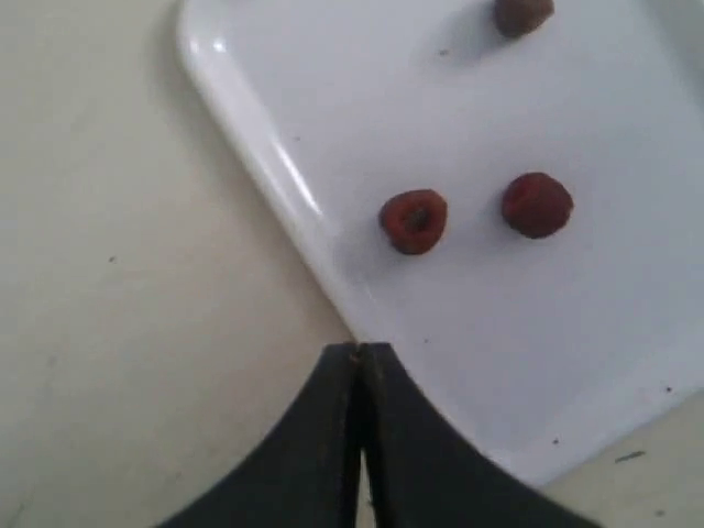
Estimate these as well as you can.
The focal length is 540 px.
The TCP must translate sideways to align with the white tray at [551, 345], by 8.9 centimeters to the right.
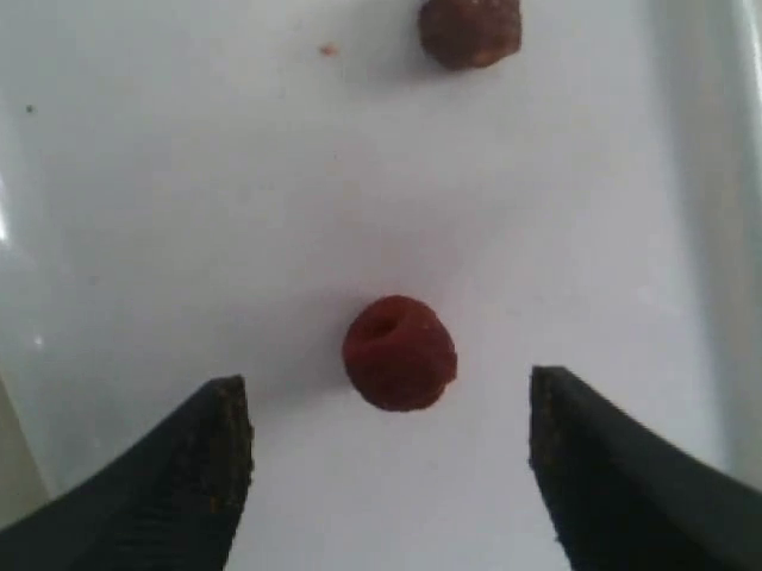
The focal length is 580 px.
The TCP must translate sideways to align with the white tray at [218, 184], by 4.1 centimeters to the left.
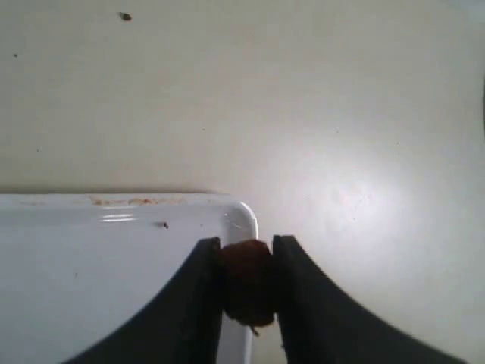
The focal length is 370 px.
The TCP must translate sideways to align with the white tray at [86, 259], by 8.0 centimeters to the left.
